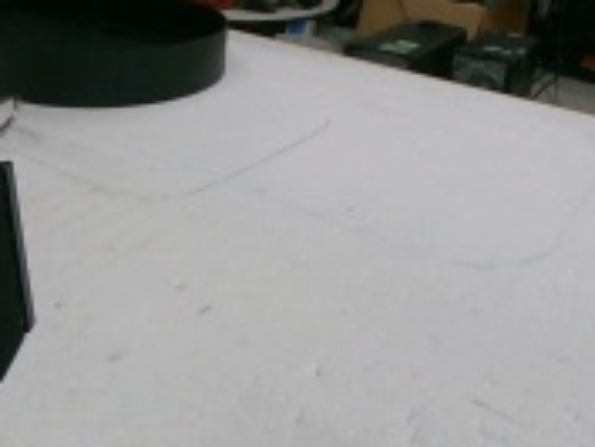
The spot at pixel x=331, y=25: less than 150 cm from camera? No
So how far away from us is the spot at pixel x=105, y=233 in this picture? It's roughly 26.4 cm from the lens.
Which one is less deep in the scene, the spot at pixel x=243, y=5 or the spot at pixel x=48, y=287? The spot at pixel x=48, y=287, I think.
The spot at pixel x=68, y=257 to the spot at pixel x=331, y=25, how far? Straight line: 295.1 cm.
